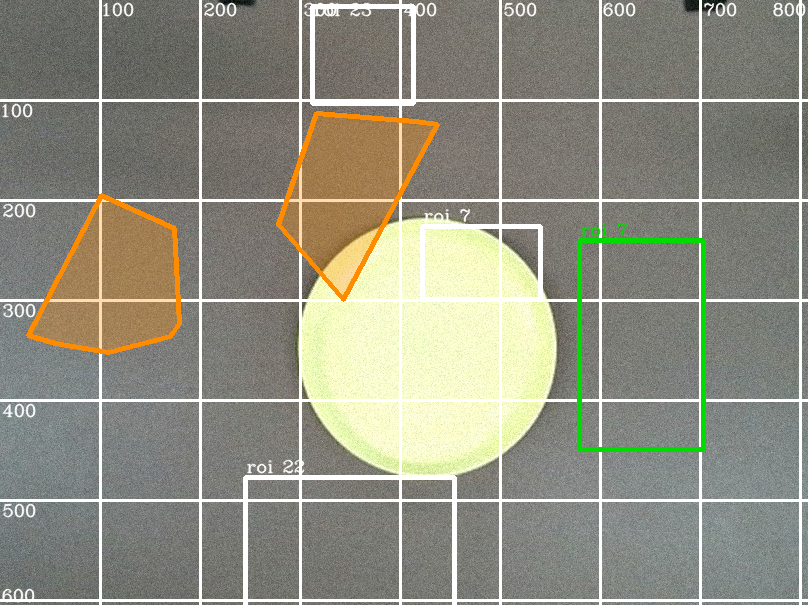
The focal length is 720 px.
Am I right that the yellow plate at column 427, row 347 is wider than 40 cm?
No
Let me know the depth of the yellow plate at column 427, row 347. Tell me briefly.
About 52.8 cm from the camera.
